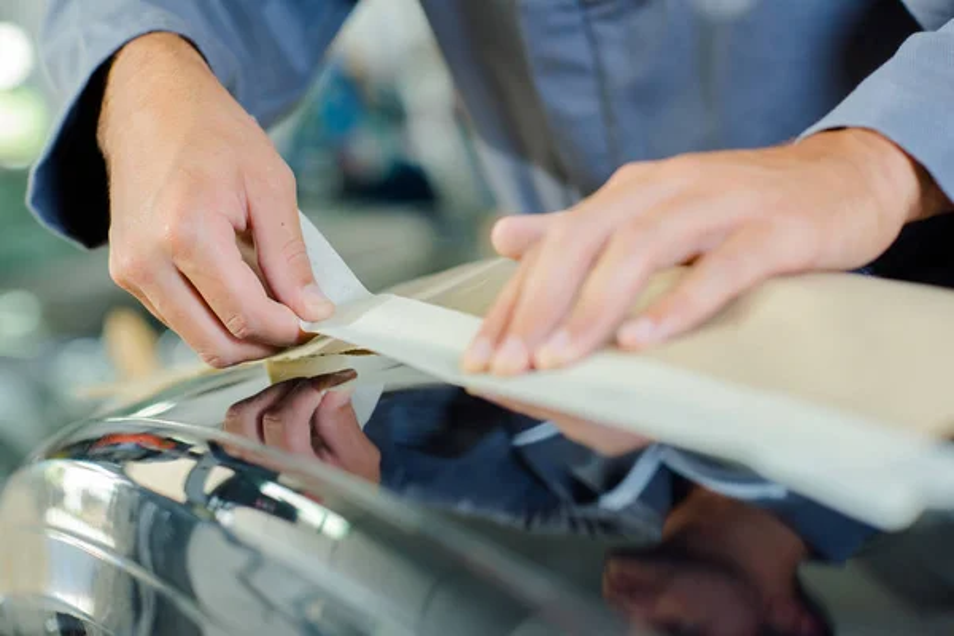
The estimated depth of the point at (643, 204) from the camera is 43 centimetres.
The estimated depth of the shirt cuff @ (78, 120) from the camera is 60 centimetres.
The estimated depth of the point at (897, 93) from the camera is 46 centimetres.
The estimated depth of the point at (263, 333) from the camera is 50 centimetres.
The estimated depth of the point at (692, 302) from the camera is 42 centimetres.
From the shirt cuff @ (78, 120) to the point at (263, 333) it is 16 centimetres.
